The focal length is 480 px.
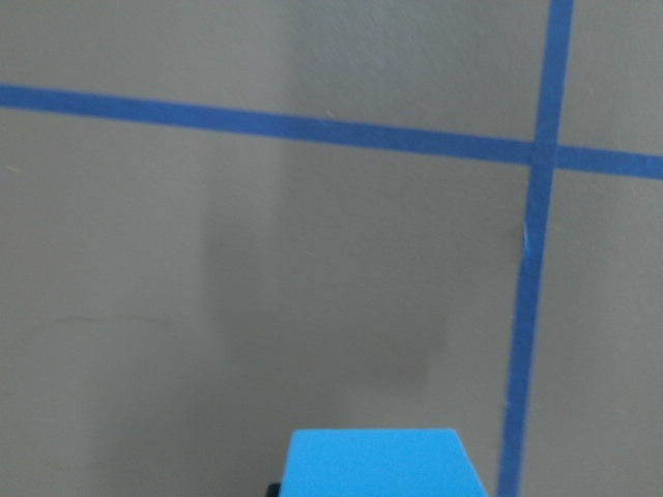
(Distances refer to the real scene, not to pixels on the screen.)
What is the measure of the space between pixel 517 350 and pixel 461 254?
4.9 cm

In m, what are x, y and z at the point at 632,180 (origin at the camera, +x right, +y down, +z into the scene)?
(0.128, -0.028, 0.202)

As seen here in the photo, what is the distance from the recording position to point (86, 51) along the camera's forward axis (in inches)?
7.94

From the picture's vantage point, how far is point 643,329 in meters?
0.206

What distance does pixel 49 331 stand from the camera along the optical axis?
0.209 metres

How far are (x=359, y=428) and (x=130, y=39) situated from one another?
7.62 inches

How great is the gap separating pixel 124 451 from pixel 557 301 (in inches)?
7.91

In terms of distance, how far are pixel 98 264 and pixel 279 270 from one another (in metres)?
0.078

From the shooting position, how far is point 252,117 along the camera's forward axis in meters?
0.203

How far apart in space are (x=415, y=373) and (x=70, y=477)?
0.161 m

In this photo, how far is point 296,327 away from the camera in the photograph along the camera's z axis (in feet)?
0.681

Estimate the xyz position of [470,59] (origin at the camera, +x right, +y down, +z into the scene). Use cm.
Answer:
(5.8, -7.9, 20.0)

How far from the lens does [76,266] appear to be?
0.680 ft

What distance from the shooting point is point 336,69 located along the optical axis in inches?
7.92

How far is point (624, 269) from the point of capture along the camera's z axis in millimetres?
204

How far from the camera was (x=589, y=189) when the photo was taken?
0.665 feet

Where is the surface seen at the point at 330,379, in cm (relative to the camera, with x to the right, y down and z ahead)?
(0.0, 5.8, 20.9)

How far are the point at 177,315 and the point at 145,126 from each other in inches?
3.23
